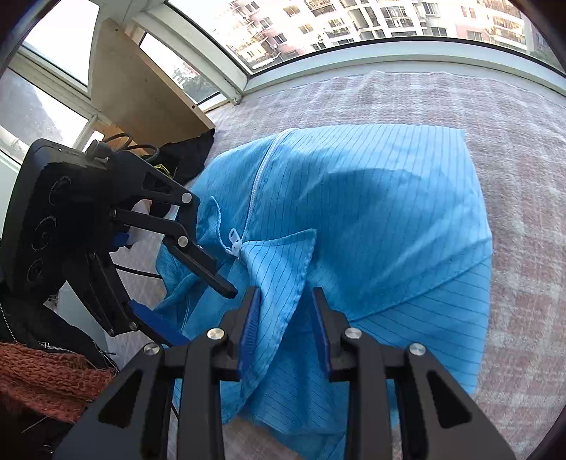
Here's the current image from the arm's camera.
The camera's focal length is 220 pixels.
Tell me if the point at [159, 361] is farther away than the point at [341, 326]. (yes/no)
No
From this vantage point, how far off is the point at [133, 213]? Reply in plain English.
12.2 centimetres, roughly.
What's the depth to the point at [340, 314]? Reply in plain English.
Estimated at 9.4 centimetres.
Tell me the distance between the camera and the point at [324, 308]. Reply in plain English.
9.8 centimetres or so.
How far into the scene is the point at [247, 321], counting from the camera? Reply in plain English.
9.3 centimetres, roughly.
Estimate how far from the lens the point at [109, 201] is. Reply in plain English.
I'd say 11.1 centimetres.
